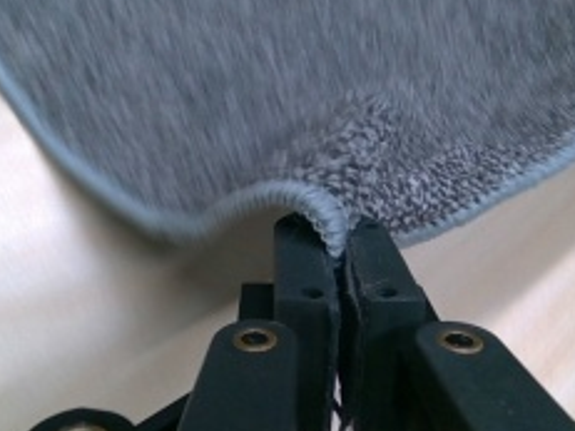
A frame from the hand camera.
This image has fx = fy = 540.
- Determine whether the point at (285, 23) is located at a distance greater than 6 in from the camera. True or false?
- true
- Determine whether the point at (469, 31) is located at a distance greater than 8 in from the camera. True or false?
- true
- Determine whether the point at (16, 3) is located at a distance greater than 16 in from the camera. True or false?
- false
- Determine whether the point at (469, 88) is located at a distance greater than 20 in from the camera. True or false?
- false
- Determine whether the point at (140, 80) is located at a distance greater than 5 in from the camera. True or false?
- true
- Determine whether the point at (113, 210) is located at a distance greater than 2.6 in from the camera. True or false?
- true
